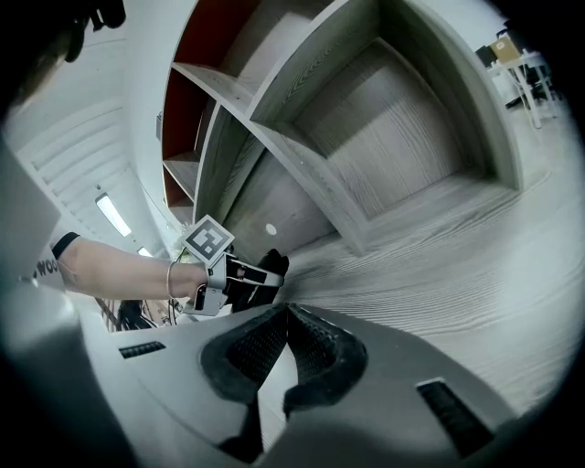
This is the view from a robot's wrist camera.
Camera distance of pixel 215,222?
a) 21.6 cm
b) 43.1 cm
a
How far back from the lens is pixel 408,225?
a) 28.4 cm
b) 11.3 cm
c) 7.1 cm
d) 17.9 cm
d
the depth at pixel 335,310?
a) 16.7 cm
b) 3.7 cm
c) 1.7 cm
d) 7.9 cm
a
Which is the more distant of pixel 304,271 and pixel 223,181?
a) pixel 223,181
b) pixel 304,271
a
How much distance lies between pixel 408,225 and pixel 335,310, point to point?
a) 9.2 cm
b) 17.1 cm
b
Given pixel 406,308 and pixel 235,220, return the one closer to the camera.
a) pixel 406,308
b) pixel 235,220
a
